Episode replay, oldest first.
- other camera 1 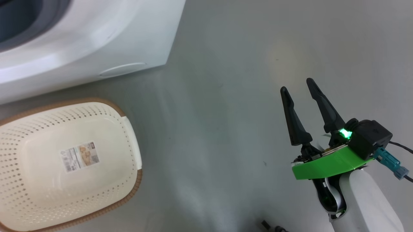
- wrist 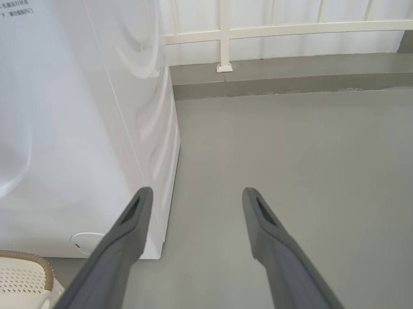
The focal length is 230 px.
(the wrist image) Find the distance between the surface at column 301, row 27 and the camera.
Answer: roughly 1055 millimetres
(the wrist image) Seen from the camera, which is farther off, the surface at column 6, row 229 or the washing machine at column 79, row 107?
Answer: the surface at column 6, row 229
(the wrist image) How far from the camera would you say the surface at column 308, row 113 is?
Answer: roughly 931 millimetres
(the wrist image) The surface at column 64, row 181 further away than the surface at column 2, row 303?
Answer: no
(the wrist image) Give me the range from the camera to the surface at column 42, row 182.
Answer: roughly 304 millimetres
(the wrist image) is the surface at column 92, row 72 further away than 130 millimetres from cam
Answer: yes
